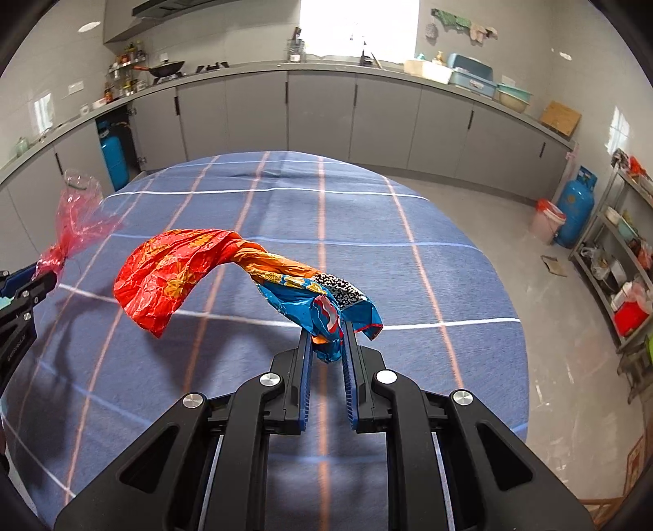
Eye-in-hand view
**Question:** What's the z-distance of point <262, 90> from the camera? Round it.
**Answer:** Approx. 1.3 m.

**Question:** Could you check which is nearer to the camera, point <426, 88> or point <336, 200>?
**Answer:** Point <336, 200>.

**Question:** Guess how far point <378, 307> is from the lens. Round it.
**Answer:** Approx. 0.2 m.

